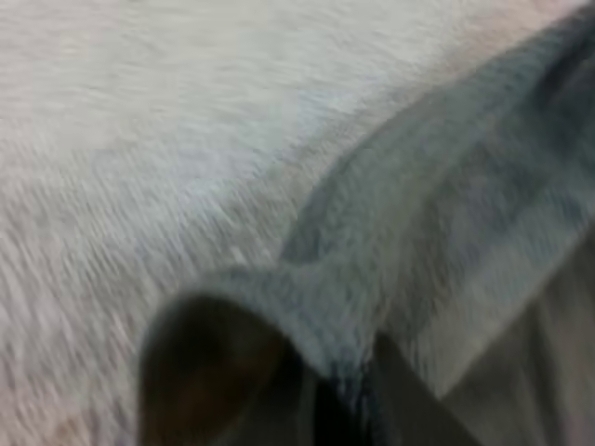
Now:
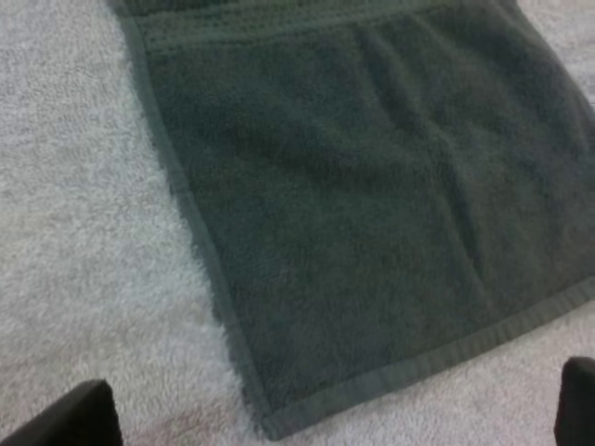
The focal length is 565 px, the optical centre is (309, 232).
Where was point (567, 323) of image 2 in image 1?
out of view
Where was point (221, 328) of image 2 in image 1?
out of view
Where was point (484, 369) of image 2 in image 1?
out of view
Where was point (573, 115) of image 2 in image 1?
out of view
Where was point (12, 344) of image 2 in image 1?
out of view
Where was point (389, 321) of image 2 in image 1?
out of view
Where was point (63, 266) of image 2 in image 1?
out of view
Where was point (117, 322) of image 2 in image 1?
out of view
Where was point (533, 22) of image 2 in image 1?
out of view
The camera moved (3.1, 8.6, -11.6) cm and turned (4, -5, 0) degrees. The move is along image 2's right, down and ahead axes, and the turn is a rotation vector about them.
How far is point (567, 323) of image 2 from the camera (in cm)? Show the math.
Match in image 1: out of view, so can't triangulate
Estimated depth ≈ 34.1 cm
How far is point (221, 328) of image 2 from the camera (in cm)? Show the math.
Match in image 1: out of view, so can't triangulate
Estimated depth ≈ 26.3 cm
